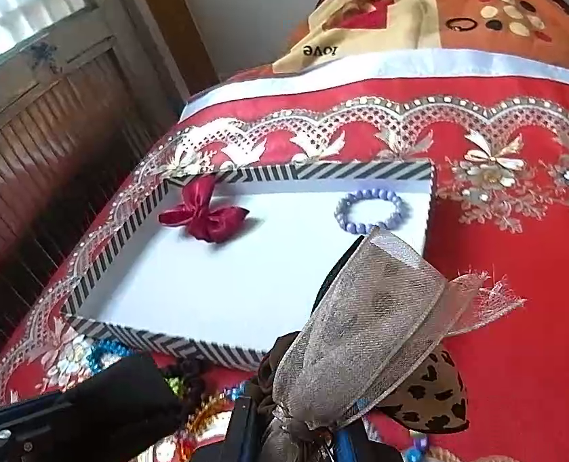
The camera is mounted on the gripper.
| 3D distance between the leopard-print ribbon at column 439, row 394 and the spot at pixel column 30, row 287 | 678 mm |
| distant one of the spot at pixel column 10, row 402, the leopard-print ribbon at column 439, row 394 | The spot at pixel column 10, row 402 |
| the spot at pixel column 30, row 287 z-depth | 597 mm |
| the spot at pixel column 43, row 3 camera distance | 598 mm |
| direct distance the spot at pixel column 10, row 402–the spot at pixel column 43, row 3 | 676 mm |
